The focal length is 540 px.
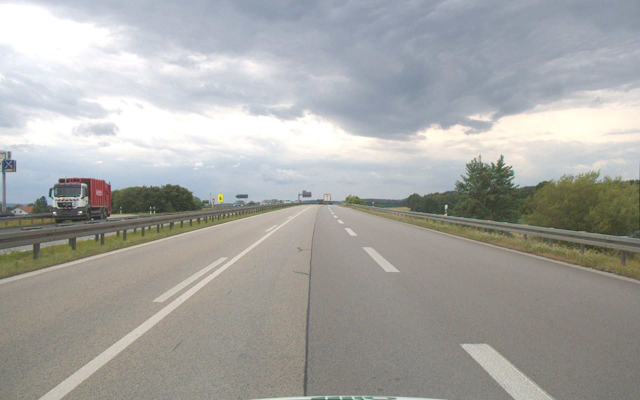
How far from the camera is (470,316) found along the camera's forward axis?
7078 millimetres

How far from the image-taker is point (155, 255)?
45.0 ft

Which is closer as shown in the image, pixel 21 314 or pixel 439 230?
pixel 21 314

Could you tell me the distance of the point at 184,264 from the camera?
1206 centimetres

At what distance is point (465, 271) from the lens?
38.0 feet

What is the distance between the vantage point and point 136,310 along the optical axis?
710 centimetres

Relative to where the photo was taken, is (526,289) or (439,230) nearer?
(526,289)

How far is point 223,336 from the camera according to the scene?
5793mm

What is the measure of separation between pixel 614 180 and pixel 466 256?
538 inches

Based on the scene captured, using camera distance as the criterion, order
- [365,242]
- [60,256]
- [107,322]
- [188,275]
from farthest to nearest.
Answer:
[365,242] → [60,256] → [188,275] → [107,322]

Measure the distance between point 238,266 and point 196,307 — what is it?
456 cm

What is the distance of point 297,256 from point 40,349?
8895 mm

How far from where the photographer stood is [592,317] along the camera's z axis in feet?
23.2

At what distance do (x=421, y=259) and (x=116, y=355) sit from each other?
9843 mm

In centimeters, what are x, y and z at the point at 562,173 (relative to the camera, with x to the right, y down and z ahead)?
(1111, -102, 2520)

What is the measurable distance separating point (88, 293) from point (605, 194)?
75.9ft

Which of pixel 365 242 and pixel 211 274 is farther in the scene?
pixel 365 242

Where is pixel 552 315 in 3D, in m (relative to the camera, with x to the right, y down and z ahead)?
(3.02, 1.51, 7.15)

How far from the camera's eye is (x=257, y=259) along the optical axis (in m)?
13.1

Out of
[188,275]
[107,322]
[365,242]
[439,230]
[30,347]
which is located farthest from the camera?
[439,230]

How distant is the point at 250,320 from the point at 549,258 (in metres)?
10.3

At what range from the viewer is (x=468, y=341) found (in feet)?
18.9

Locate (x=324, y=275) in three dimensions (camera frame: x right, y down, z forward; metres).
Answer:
(-0.01, 1.49, 10.71)
